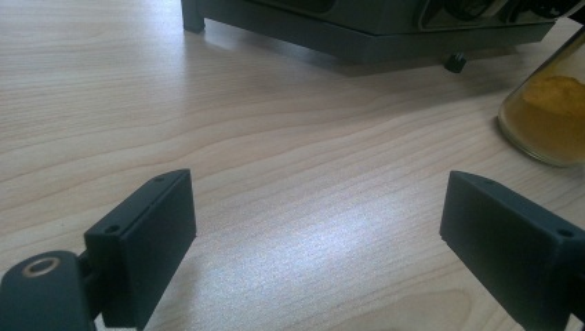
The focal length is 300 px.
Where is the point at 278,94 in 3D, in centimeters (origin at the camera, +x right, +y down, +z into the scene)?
(-1.0, -4.9, 20.6)

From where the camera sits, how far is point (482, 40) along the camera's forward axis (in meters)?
0.284

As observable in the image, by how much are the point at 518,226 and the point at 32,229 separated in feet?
0.529

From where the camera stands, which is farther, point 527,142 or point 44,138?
point 527,142

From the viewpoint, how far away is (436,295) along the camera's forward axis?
127 millimetres

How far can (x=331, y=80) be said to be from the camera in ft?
0.762

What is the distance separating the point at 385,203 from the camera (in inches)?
6.20

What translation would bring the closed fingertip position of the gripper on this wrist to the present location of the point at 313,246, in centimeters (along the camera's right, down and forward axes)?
(0.0, 2.8, 1.9)

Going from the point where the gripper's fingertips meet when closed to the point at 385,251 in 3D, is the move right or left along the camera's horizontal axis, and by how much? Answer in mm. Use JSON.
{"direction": "right", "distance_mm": 34}

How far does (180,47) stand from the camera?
22.4 centimetres

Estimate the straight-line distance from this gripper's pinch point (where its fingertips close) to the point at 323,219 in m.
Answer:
0.035

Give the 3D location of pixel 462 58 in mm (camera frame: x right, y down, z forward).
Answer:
(160, -100, 278)

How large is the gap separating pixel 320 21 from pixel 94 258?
0.710ft

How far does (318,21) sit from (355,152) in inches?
4.35

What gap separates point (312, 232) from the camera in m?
0.137

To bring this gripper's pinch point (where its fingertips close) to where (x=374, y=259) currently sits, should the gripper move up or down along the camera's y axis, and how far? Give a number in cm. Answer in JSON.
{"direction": "down", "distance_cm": 3.4}

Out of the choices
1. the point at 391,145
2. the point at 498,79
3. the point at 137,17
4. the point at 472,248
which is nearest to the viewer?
the point at 472,248

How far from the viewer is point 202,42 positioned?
23.5cm

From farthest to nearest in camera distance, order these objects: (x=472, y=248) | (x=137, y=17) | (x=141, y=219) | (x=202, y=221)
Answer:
(x=137, y=17) → (x=202, y=221) → (x=472, y=248) → (x=141, y=219)

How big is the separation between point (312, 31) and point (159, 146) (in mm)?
146

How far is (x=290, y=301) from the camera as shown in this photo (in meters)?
0.114

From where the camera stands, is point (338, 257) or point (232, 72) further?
point (232, 72)

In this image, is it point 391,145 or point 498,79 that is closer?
point 391,145

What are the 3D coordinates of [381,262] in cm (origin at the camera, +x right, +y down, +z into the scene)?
(4.0, 4.3, 13.3)

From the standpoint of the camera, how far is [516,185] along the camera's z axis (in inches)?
7.43

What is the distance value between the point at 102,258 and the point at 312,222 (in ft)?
0.308

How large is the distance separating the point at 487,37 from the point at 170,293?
0.338 m
